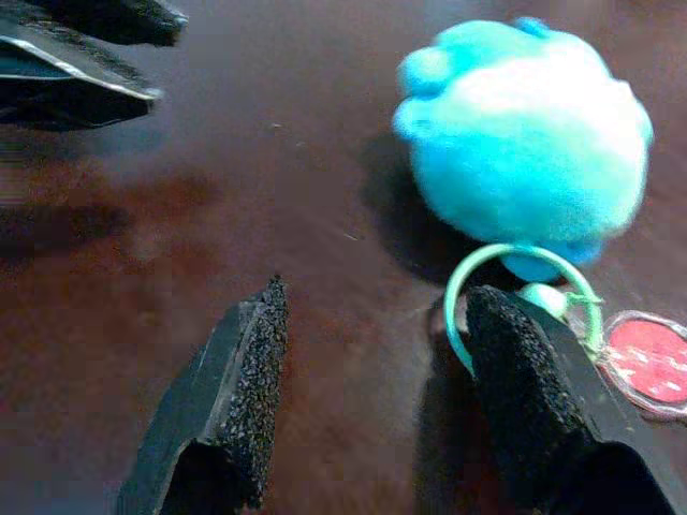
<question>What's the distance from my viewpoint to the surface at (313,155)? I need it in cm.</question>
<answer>roughly 16.3 centimetres</answer>
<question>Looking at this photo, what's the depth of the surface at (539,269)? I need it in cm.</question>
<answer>roughly 12.2 centimetres</answer>
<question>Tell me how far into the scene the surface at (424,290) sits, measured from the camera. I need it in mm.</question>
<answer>roughly 129 millimetres</answer>
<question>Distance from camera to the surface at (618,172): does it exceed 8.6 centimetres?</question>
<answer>yes</answer>
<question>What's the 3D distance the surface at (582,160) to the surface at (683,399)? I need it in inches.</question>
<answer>roughly 2.6 inches</answer>
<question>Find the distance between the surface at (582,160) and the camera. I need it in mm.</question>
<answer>roughly 111 millimetres</answer>
